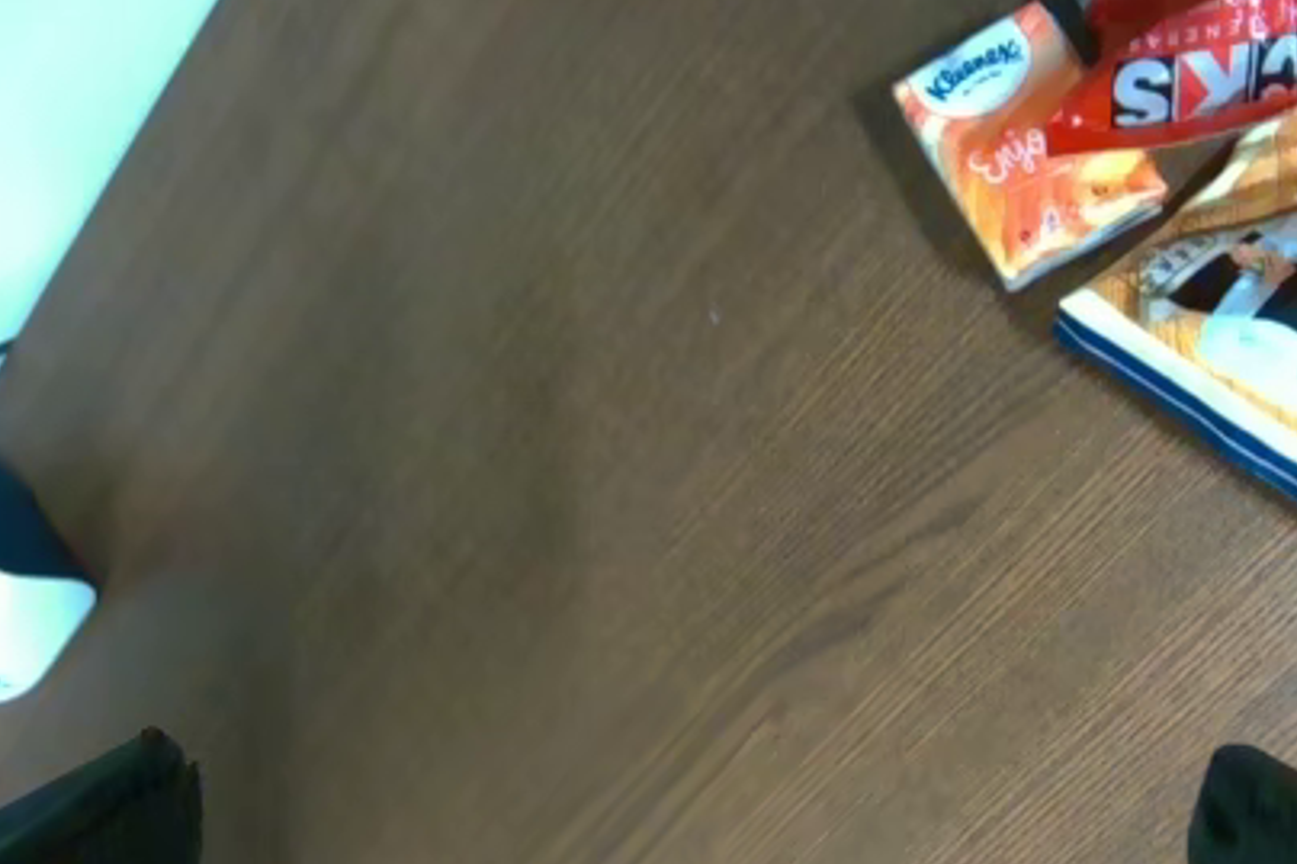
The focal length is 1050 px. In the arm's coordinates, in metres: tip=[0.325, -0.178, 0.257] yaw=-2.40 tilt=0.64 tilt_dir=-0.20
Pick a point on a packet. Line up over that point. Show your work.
Packet: pixel (1044, 203)
Going straight down, the gripper lands at: (1022, 579)
Gap right in the picture ≈ 0.013 m
Gap up in the picture ≈ 0.113 m
Picture right, in the arm's axes = (cos(yaw), sin(yaw)) = (cos(-2.40), sin(-2.40)) = (-0.737, -0.675)
Picture up, in the arm's axes = (-sin(yaw), cos(yaw)) = (0.675, -0.737)
Move = gap right × picture right + gap up × picture up = 0.013 × (-0.737, -0.675) + 0.113 × (0.675, -0.737) = (0.067, -0.092) m
Goal = tip + move = (0.325, -0.178) + (0.067, -0.092) = (0.392, -0.270) m
Length of the move = √(0.067² + (-0.092)²) = 0.114 m
Lined up before the move (within 0.02 m)? 0.114 ≥ 0.02, so no
